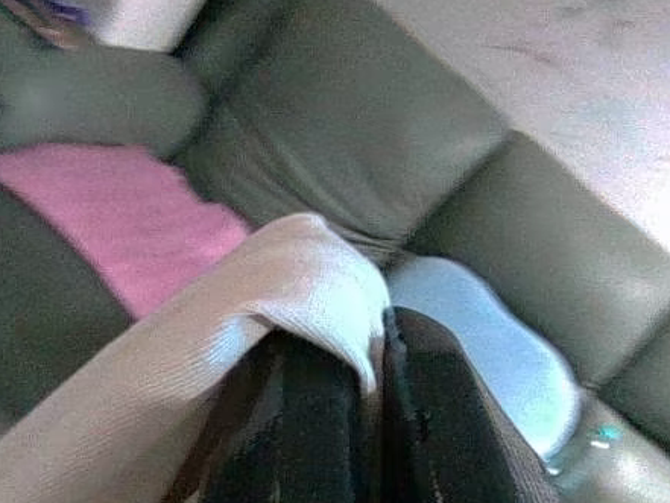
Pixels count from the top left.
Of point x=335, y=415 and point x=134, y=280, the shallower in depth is point x=335, y=415.
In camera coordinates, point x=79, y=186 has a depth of 89.4 cm.
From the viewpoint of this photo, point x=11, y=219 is 82.6 cm away.
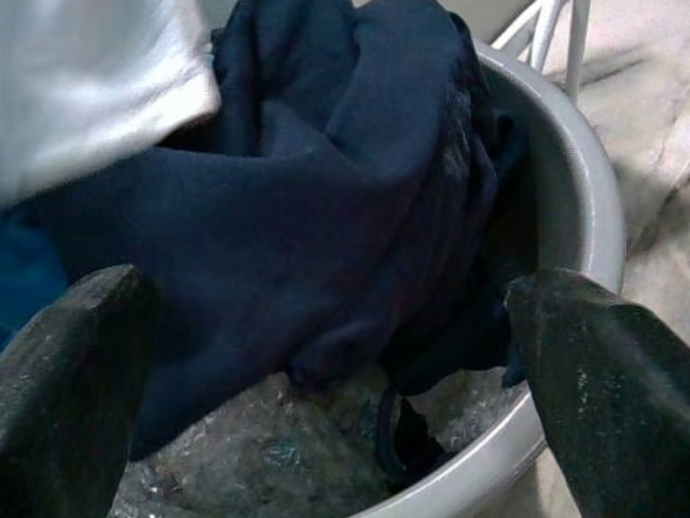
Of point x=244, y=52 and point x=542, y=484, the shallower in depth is point x=244, y=52.
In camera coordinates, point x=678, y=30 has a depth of 109.6 cm.
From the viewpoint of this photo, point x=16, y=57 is 14.5 cm away.
